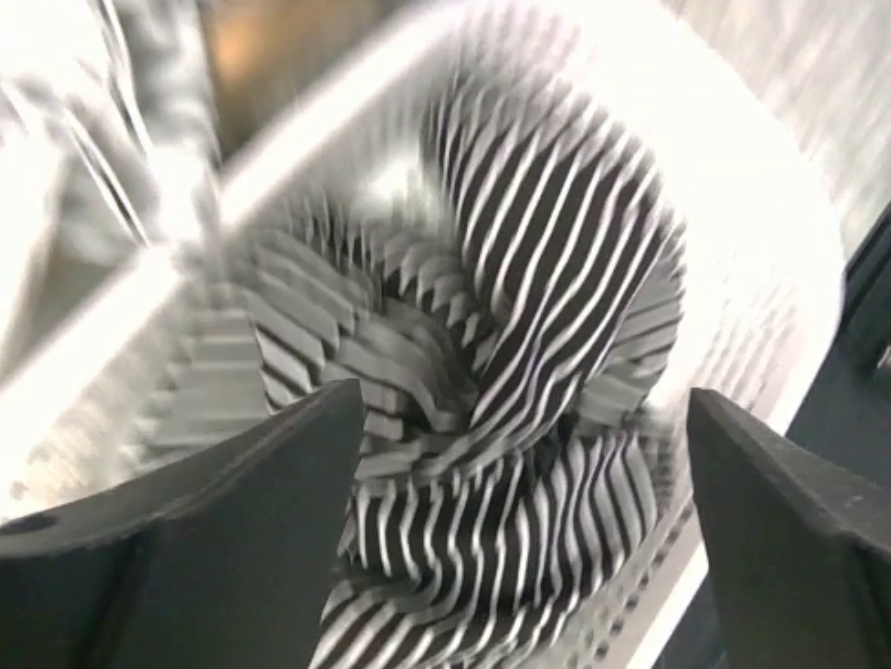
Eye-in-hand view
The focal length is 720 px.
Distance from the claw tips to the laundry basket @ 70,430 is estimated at 18 cm.
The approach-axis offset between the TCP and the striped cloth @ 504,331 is 8 cm.
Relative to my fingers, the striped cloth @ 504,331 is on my left.
